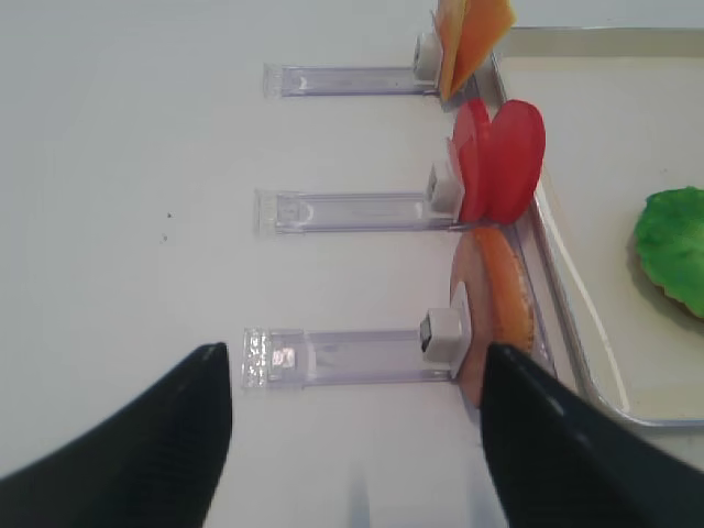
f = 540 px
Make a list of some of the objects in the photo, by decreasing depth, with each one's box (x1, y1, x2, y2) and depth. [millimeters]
1. clear plastic rail: [264, 64, 437, 98]; 481 mm
2. beige tray: [493, 29, 704, 428]; 465 mm
3. orange toy cheese slice: [448, 0, 516, 97]; 421 mm
4. clear plastic rail: [255, 190, 455, 234]; 393 mm
5. green toy lettuce: [635, 187, 704, 318]; 365 mm
6. red toy tomato slice: [452, 98, 491, 223]; 339 mm
7. red toy tomato slice: [486, 100, 546, 223]; 336 mm
8. clear plastic rail: [242, 329, 451, 388]; 328 mm

